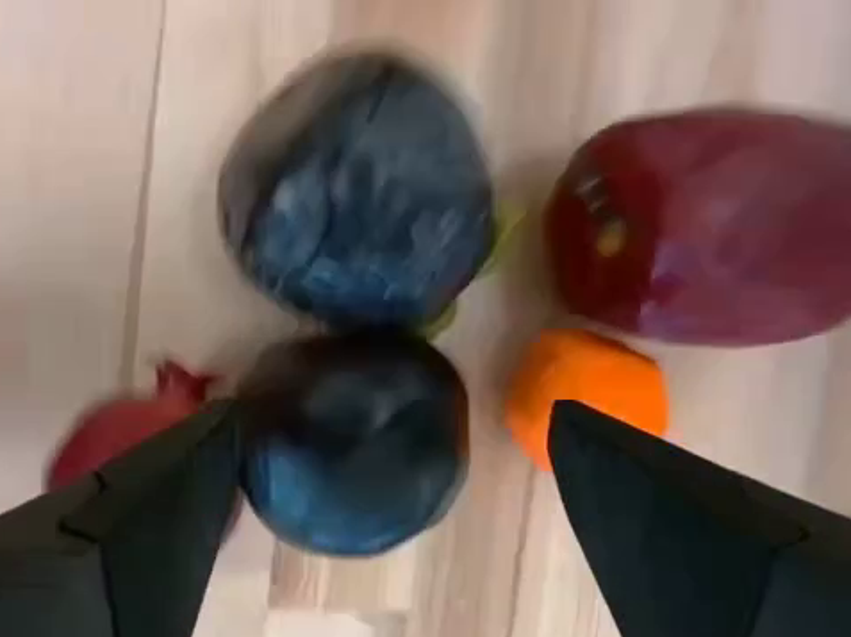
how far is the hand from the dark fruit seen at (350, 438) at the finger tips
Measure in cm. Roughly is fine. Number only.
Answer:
1
